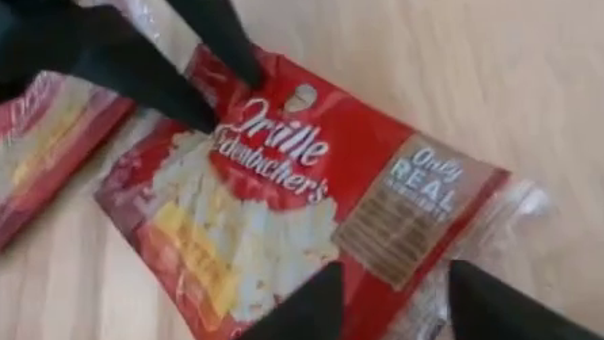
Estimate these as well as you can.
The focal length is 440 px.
**To get my fingers lined up with the popcorn bag at (314, 184), which way and how far do I move sideways? Reply in plain English.**
About 0.9 inches to the left, I think.

**Must the end effector translate rightward to align with the red packet at (29, 141)? Reply YES or NO.**
NO

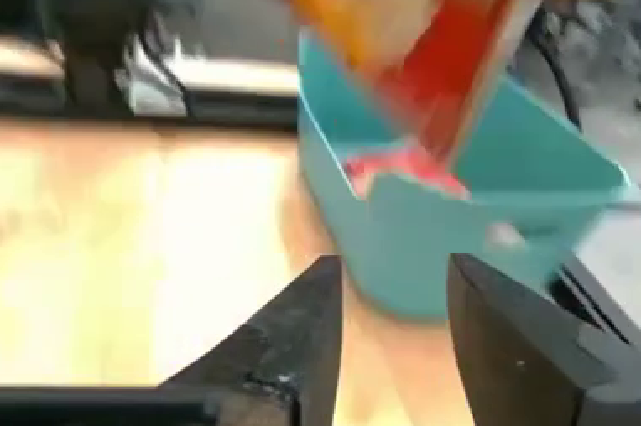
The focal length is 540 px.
**To get my fingers lined up with the bin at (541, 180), which way and how far do I move sideways? Reply in plain English.**
About 6.1 inches to the right, I think.

